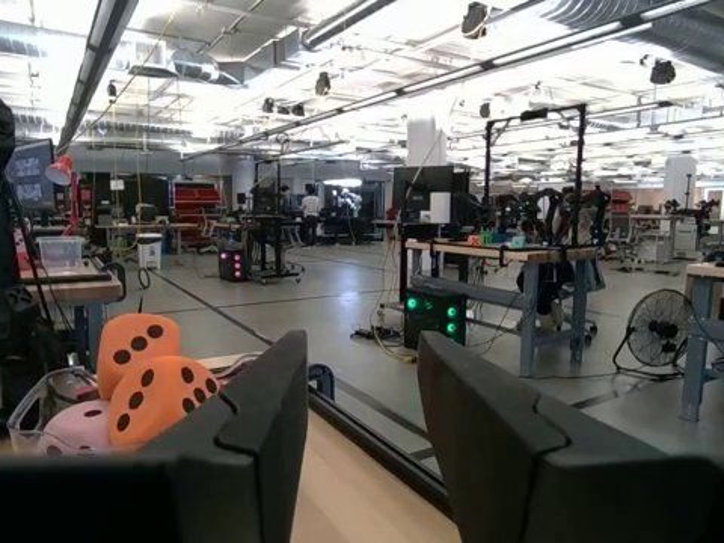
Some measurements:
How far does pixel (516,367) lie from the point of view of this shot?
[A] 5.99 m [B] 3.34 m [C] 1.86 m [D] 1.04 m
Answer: B
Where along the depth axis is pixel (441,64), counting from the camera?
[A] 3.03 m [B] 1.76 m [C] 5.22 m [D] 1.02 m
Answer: C
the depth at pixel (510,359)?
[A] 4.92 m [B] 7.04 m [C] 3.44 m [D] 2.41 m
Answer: C
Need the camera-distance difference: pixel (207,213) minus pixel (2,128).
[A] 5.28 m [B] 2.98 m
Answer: A
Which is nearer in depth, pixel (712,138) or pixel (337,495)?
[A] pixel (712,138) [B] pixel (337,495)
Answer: B
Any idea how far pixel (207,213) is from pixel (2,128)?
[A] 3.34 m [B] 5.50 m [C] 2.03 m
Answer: B
